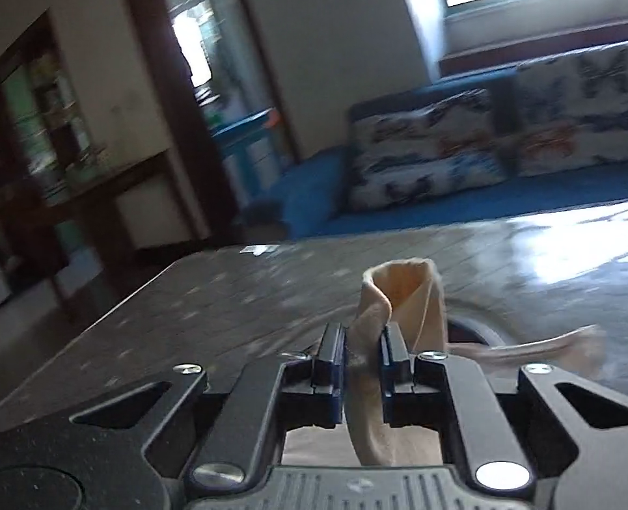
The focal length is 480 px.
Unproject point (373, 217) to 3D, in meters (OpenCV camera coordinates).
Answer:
(0.223, -0.140, 1.797)

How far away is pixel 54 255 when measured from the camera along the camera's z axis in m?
4.036

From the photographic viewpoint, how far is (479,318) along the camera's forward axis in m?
0.454

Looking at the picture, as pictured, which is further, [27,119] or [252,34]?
[27,119]

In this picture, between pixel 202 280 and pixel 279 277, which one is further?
pixel 202 280

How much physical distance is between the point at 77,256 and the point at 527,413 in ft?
15.930

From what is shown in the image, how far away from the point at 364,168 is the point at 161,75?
61.49 inches

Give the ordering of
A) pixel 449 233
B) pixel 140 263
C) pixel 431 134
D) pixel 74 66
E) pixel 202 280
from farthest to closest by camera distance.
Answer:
pixel 140 263
pixel 74 66
pixel 431 134
pixel 202 280
pixel 449 233

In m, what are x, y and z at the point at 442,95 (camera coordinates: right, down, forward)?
(0.533, -0.663, 1.890)

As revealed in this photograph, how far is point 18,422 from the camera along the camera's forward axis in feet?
1.839

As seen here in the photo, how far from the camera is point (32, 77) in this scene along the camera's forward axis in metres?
3.271

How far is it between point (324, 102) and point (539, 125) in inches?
41.29

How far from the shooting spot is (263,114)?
3.874 meters

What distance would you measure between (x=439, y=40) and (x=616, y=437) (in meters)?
2.507

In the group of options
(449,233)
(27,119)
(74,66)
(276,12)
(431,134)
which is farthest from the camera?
(27,119)

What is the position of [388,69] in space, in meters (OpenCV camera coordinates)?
(0.327, -0.834, 2.051)

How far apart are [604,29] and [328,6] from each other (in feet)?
4.307

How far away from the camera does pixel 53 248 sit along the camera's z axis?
4.010 m

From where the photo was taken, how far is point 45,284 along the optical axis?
161.61 inches

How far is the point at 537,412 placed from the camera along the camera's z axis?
7.2 centimetres

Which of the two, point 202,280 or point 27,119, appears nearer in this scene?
point 202,280

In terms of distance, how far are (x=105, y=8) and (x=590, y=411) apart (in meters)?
3.298

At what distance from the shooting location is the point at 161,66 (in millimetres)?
2707
